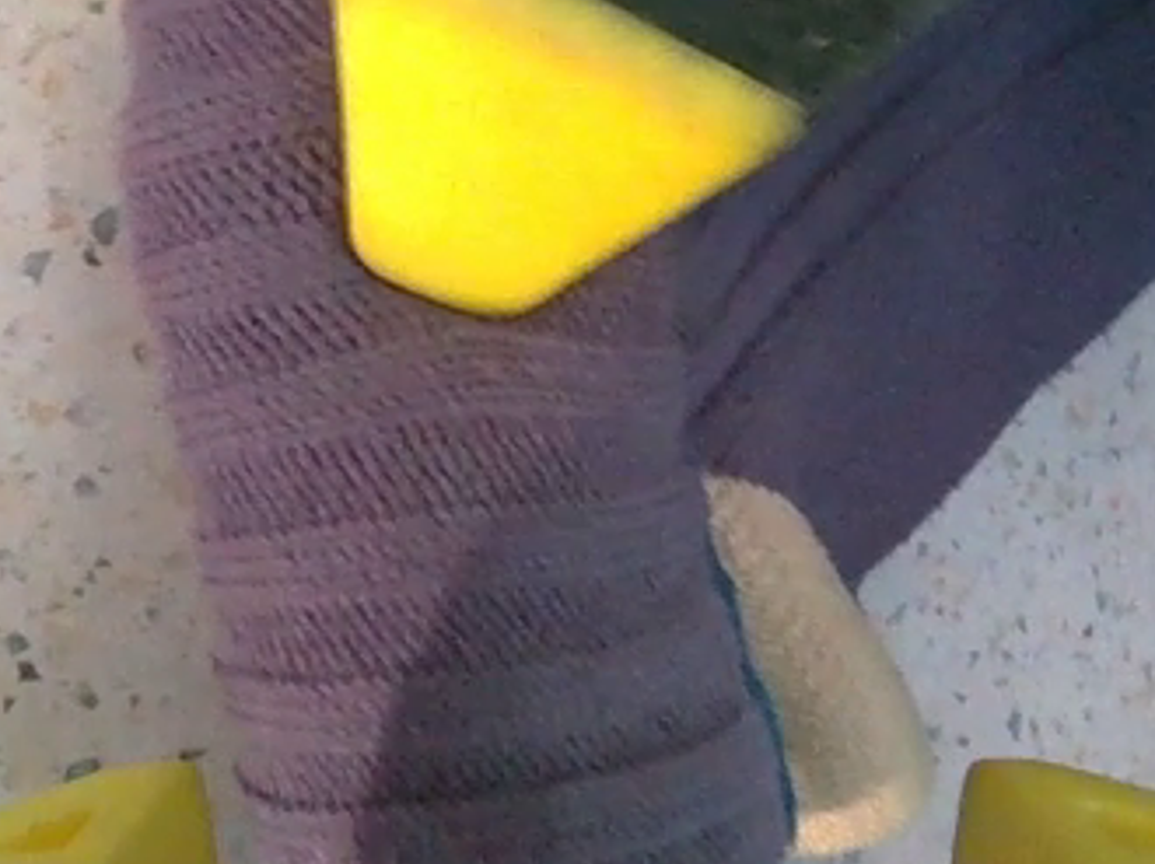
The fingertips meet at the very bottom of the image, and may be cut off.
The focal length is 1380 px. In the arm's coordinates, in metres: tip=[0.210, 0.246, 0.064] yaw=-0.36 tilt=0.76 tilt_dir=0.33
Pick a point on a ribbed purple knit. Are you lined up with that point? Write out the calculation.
Ribbed purple knit: pixel (516, 781)
Going straight down, the gripper lands at: (478, 777)
Gap right in the picture ≈ 0.003 m
Gap up in the picture ≈ 0.000 m
Picture right, in the arm's axes = (cos(yaw), sin(yaw)) = (cos(-0.36), sin(-0.36)) = (0.936, -0.352)
Picture up, in the arm's axes = (-sin(yaw), cos(yaw)) = (0.352, 0.936)
Move = gap right * picture right + gap up * picture up = 0.003 * (0.936, -0.352) + 0.000 * (0.352, 0.936) = (0.003, -0.001) m
Goal = tip + move = (0.210, 0.246) + (0.003, -0.001) = (0.213, 0.245) m
Length of the move = sqrt(0.003^2 + (-0.001)^2) = 0.003 m
Lined up (within 0.02 m)? 0.003 < 0.02, so yes
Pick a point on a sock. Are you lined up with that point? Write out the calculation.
Sock: pixel (992, 194)
Going straight down, the gripper lands at: (478, 777)
Gap right in the picture ≈ 0.098 m
Gap up in the picture ≈ 0.051 m
Picture right, in the arm's axes = (cos(yaw), sin(yaw)) = (cos(-0.36), sin(-0.36)) = (0.936, -0.352)
Picture up, in the arm's axes = (-sin(yaw), cos(yaw)) = (0.352, 0.936)
Move = gap right * picture right + gap up * picture up = 0.098 * (0.936, -0.352) + 0.051 * (0.352, 0.936) = (0.110, 0.013) m
Goal = tip + move = (0.210, 0.246) + (0.110, 0.013) = (0.320, 0.259) m
Length of the move = sqrt(0.110^2 + 0.013^2) = 0.111 m
Lined up (within 0.02 m)? 0.111 >= 0.02, so no
